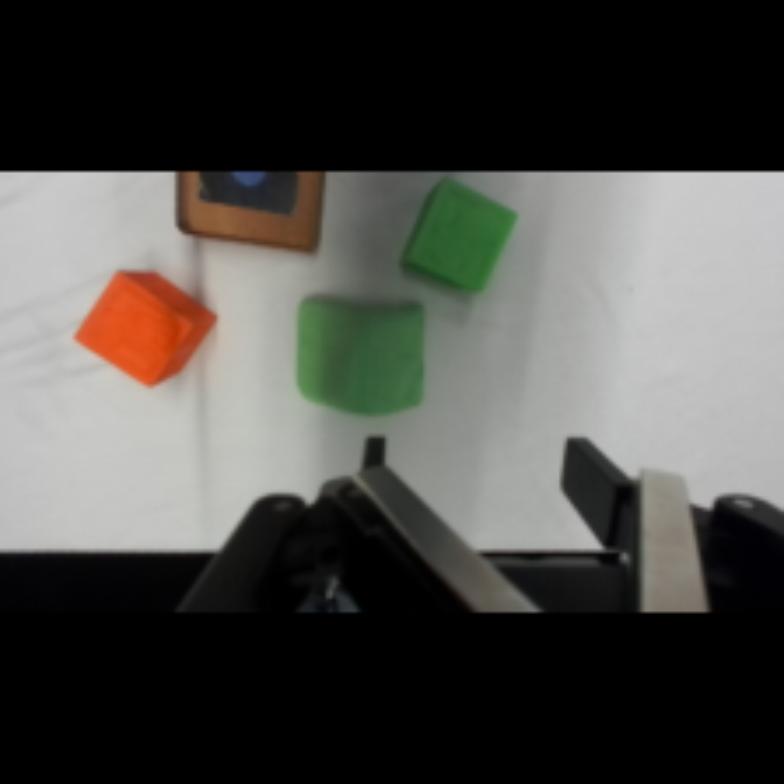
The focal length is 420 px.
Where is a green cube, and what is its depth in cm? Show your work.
Position in the image: (460, 236)
Edges: (421, 220), (497, 255)
Apparent size = sqrt((497 - 421)^2 + (255 - 220)^2) = 84 px
True size: about 5.6 cm
Distance from the camera = focal length * true size / apparent size = 420 * 5.6 / 84 = 28.0 cm
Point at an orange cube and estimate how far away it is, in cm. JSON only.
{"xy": [141, 323], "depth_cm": 27.4}
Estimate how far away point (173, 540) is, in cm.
36.7
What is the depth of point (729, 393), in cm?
38.6
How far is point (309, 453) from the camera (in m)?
0.360
